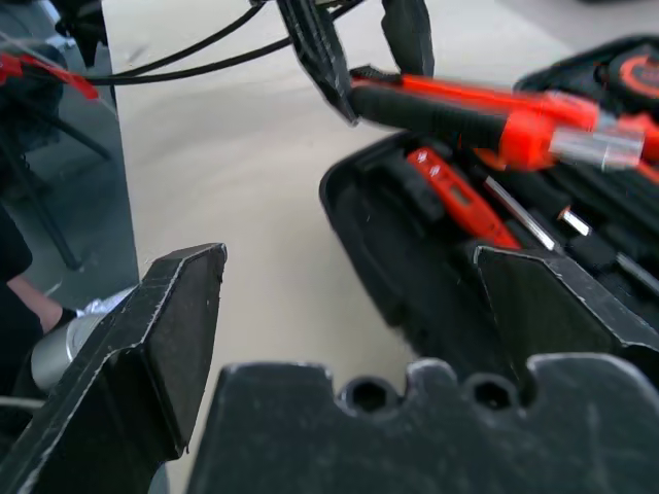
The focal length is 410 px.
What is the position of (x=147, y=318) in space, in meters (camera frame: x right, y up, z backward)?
(-0.027, -0.011, -0.062)

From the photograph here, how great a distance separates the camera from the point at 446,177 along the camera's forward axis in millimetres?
244

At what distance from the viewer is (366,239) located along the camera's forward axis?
23.4cm

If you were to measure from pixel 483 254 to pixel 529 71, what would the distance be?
305mm

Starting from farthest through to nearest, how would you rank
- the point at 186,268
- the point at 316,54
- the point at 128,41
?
the point at 128,41 → the point at 316,54 → the point at 186,268

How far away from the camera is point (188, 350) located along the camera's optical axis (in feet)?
0.241

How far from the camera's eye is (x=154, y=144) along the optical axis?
33.0 centimetres

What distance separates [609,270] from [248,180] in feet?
0.733

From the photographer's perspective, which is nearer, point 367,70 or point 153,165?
point 367,70

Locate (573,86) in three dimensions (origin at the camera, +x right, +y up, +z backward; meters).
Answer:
(0.168, 0.111, -0.276)

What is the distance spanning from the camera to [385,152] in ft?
0.851

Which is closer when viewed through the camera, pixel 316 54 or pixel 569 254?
pixel 316 54

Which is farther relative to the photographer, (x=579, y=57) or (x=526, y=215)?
(x=579, y=57)

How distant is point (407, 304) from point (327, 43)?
0.119 metres

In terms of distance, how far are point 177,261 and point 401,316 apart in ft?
0.447

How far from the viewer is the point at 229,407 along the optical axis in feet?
0.154

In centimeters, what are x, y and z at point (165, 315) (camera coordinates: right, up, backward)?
(-2.6, -1.1, -6.4)

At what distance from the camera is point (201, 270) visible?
0.277ft

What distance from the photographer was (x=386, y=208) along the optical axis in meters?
0.251

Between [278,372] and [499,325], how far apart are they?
0.062 m

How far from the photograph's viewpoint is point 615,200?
8.34 inches

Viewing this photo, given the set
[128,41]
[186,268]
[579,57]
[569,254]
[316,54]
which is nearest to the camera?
[186,268]
